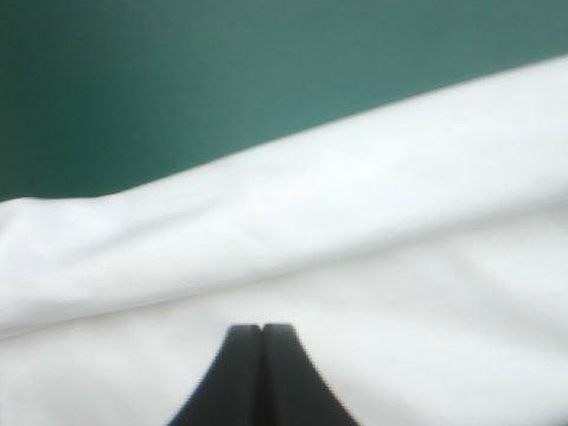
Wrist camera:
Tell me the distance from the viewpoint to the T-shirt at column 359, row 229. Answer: About 24.1 centimeters
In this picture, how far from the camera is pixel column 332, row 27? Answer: About 25.0 centimeters
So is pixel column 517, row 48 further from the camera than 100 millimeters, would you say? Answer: Yes
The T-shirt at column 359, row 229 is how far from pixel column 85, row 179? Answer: About 11.4 centimeters
